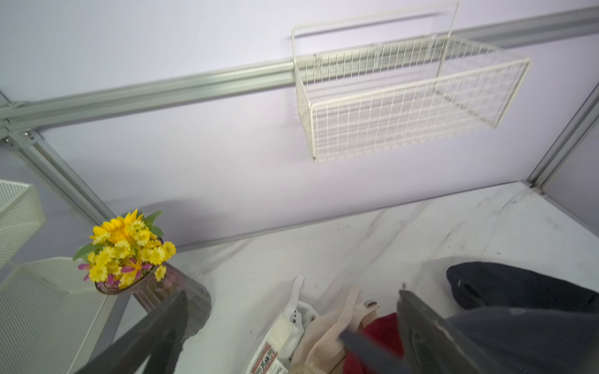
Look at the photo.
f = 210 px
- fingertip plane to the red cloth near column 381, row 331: 138 mm
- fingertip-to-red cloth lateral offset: 140 mm right
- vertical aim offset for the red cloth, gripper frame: 261 mm down
